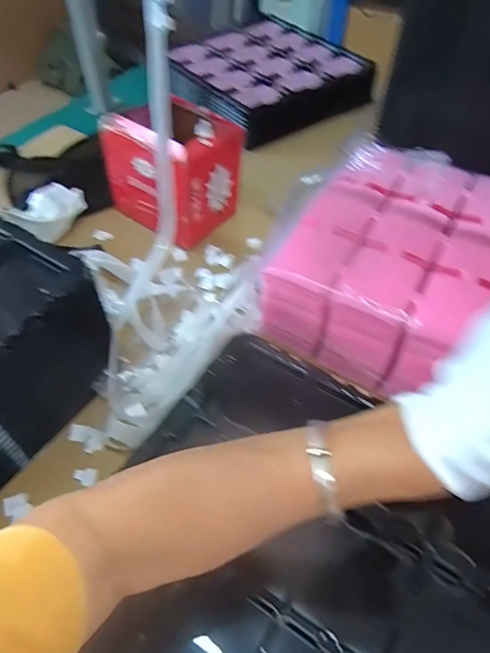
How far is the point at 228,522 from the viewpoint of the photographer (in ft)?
0.843

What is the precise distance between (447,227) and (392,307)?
152mm

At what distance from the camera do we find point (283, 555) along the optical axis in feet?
1.218

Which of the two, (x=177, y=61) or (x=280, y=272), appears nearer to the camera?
(x=280, y=272)

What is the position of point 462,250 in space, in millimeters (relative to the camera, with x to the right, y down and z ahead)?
(234, -82, 494)

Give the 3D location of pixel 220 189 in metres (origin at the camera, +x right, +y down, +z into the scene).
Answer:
(-0.034, -0.192, 0.641)

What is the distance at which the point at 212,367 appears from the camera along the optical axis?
0.507 meters

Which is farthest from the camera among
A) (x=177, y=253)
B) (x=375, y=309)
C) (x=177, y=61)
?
(x=177, y=61)

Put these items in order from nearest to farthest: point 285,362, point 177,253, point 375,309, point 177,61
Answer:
point 375,309, point 285,362, point 177,253, point 177,61

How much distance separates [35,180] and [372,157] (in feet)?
1.655

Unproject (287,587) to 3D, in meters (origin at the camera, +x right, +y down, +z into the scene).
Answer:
(0.033, 0.207, 0.363)

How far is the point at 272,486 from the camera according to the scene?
25.5 cm

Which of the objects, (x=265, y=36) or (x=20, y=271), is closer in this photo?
(x=20, y=271)

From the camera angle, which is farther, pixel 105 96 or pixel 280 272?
pixel 105 96

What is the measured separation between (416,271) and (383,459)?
0.288 m

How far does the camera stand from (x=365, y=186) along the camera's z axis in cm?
56.2

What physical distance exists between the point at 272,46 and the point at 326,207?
55.3 cm

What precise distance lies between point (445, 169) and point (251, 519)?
0.502m

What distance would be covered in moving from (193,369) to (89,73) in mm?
655

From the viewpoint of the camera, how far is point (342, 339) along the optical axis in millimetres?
490

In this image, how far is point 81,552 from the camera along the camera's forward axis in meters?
0.238

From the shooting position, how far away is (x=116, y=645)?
33.3 centimetres

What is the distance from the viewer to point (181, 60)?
0.861m
